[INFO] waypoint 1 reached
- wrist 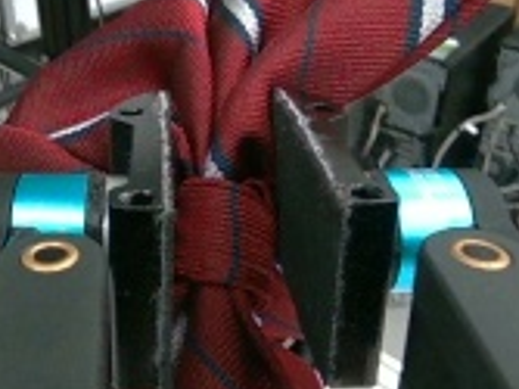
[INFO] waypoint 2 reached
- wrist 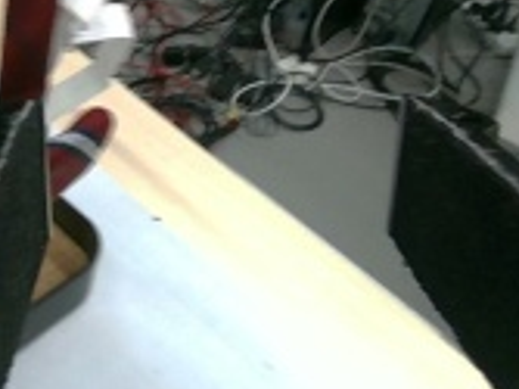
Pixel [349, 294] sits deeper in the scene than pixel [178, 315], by 0.057m.
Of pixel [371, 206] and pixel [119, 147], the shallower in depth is pixel [119, 147].
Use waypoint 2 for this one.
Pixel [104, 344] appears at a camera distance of 0.289m.
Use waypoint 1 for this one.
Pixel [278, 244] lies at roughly 0.105m from the camera.
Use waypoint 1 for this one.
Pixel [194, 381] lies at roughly 0.099m from the camera.
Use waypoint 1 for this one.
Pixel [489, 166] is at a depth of 1.658m.
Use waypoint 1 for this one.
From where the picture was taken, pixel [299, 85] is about 0.114m away.
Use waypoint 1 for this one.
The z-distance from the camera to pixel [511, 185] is 1.647m.
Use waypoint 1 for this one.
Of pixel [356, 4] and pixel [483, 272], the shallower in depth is pixel [483, 272].
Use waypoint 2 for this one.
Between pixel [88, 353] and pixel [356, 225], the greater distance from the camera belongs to pixel [356, 225].
